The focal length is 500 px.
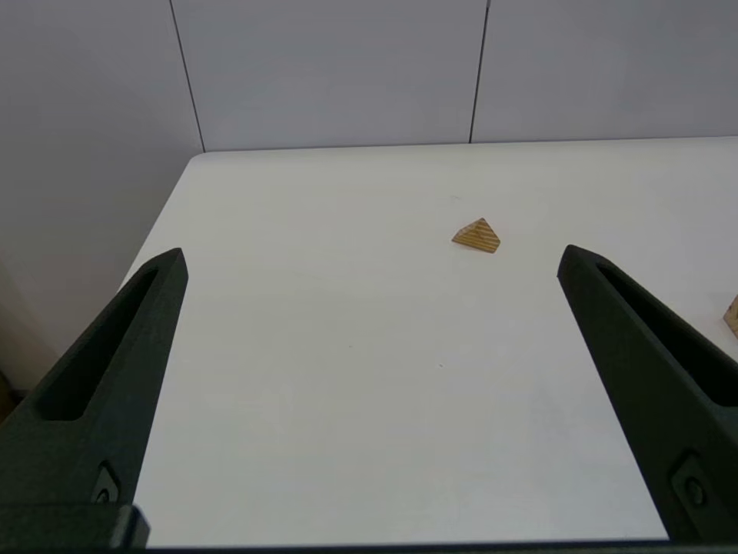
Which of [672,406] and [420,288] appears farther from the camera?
[420,288]

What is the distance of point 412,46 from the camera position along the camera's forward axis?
25.43 inches

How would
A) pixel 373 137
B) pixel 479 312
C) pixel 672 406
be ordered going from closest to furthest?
pixel 672 406 → pixel 479 312 → pixel 373 137

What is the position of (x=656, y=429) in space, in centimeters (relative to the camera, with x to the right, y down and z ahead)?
(5.0, 2.6, 8.7)

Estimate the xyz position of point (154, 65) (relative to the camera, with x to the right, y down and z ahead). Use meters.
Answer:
(-0.282, -0.278, 0.639)

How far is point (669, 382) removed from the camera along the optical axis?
3.31 inches

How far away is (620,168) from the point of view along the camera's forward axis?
0.679 metres

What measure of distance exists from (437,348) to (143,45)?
0.537 meters

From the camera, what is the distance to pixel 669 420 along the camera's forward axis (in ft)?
0.275

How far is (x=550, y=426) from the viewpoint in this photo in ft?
1.224

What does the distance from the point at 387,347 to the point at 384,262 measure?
0.387ft

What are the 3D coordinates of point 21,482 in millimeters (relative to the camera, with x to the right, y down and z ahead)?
(-45, 27, 61)

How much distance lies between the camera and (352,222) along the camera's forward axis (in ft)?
1.894

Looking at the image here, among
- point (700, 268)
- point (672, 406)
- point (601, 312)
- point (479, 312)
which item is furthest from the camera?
point (700, 268)

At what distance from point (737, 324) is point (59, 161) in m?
0.855

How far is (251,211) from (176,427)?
30.2 cm

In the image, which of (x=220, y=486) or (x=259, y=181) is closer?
(x=220, y=486)

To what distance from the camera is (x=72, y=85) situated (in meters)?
0.648

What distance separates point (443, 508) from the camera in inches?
12.75

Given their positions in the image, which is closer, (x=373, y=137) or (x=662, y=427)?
(x=662, y=427)

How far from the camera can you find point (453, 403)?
38.8cm

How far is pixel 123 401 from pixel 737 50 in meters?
0.852

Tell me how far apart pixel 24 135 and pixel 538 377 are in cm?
74.9
